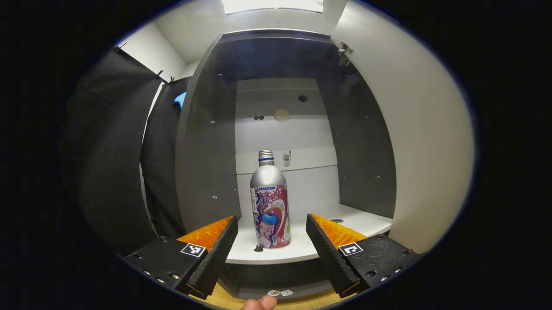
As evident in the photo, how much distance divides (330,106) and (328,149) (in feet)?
0.587

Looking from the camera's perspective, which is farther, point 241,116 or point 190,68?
point 190,68

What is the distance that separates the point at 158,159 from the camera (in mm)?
557

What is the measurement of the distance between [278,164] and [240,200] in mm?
181

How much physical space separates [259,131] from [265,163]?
264mm

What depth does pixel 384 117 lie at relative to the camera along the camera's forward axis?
0.196 m

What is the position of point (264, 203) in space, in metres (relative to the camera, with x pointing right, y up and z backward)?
(-0.015, -0.080, -0.196)

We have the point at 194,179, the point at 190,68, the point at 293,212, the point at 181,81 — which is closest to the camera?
the point at 194,179

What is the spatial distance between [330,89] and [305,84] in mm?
151

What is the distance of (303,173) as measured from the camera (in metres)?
0.448

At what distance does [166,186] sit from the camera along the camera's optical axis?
0.537 meters

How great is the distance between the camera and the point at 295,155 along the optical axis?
454 mm

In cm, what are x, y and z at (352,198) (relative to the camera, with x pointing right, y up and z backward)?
(23.9, -14.7, -35.9)

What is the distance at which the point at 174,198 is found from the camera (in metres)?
0.532

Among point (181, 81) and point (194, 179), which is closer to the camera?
point (194, 179)

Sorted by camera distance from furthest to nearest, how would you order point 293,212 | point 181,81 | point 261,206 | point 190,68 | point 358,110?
point 190,68 > point 181,81 > point 293,212 > point 358,110 > point 261,206

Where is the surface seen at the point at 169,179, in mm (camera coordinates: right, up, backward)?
(-537, -134, -550)

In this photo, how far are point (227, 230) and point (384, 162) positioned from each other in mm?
305

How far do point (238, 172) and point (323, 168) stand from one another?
0.286 meters

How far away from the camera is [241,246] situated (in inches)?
7.82

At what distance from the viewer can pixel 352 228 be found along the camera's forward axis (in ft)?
0.694

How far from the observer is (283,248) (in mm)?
186

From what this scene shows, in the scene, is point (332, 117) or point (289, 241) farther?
point (332, 117)
